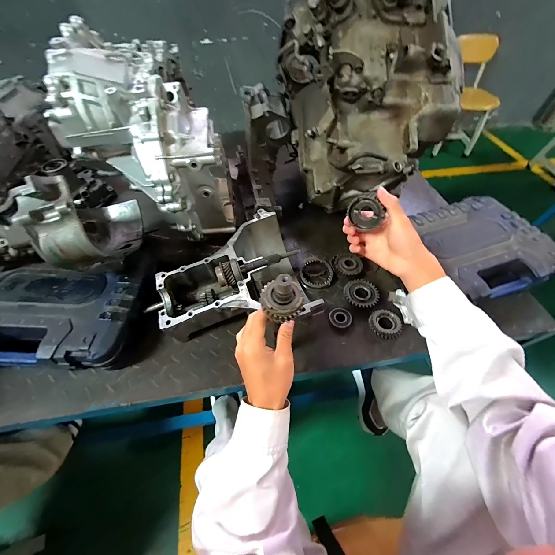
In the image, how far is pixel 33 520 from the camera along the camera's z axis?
0.802 m

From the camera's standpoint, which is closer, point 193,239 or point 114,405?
point 114,405

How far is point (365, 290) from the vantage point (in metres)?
0.589

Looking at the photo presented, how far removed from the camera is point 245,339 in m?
0.336

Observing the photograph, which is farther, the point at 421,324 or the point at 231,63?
the point at 231,63

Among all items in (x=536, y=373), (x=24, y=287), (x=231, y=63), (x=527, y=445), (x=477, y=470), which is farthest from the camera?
(x=231, y=63)

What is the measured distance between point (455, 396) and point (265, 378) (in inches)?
10.61

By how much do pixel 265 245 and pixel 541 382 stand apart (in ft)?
5.504

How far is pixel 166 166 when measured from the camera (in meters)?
0.468

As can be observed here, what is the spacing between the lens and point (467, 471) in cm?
36.7

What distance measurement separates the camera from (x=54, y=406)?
0.472 meters

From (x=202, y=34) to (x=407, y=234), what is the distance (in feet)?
7.379

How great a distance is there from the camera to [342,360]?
516mm

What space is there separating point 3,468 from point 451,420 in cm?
86.0

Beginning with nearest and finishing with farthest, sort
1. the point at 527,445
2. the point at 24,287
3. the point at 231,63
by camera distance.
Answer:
the point at 527,445, the point at 24,287, the point at 231,63

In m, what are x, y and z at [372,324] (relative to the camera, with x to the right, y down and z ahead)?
(0.202, 0.100, 0.533)

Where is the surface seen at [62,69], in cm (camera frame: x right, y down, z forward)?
(-37.4, -36.2, 43.9)

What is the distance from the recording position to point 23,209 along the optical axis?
400 millimetres

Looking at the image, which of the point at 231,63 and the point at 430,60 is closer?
the point at 430,60

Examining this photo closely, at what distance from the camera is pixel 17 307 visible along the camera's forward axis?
0.487m

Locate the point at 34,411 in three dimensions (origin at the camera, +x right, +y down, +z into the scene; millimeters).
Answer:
(-448, 247, 465)

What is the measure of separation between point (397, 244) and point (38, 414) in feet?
2.282

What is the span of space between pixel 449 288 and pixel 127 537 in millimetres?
1459
